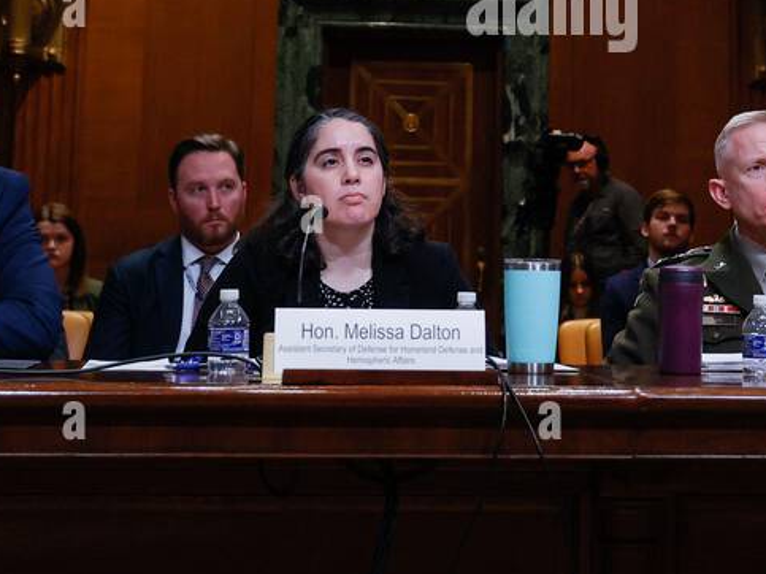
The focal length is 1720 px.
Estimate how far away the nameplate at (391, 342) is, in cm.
213.9
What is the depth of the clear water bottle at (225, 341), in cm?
266.6
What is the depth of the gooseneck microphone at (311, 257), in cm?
294.9
